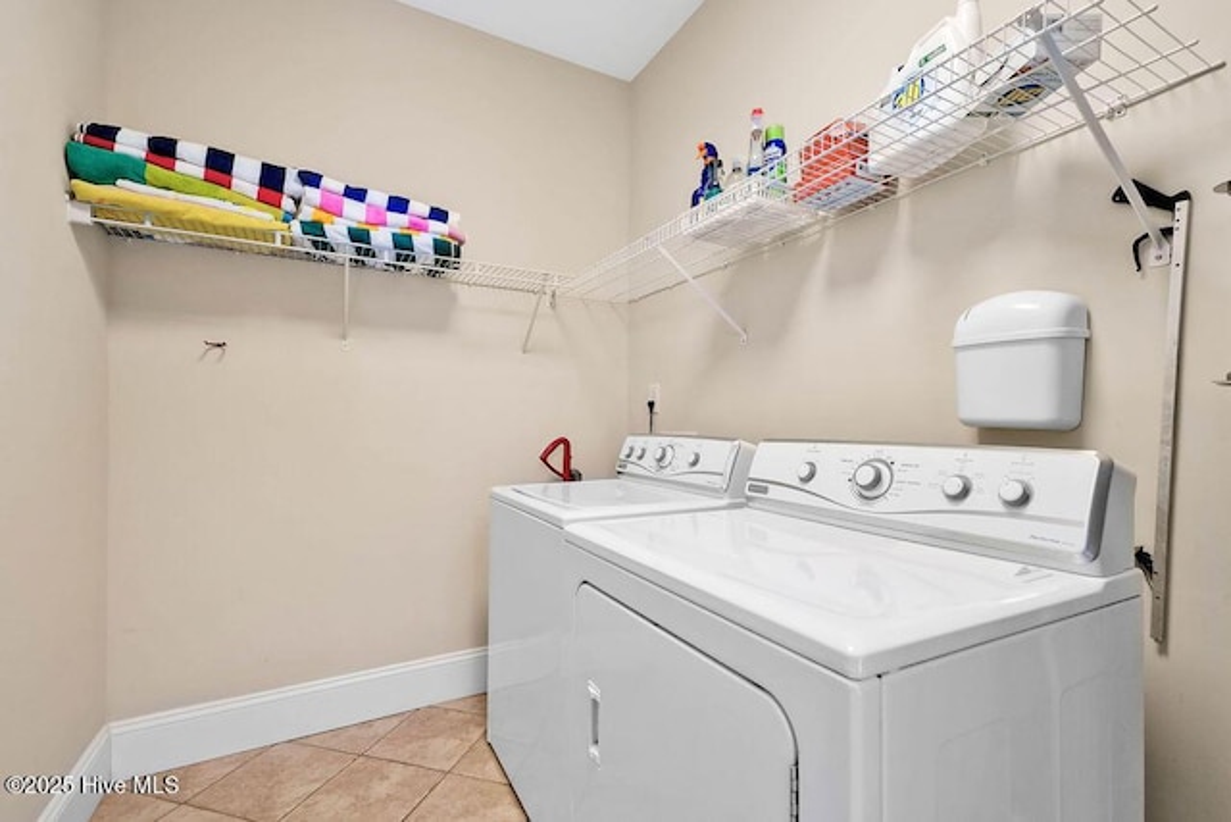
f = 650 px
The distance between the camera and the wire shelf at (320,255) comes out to 1.8 metres.
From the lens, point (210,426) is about 1.8 metres away.
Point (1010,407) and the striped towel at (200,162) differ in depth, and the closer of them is point (1010,407).
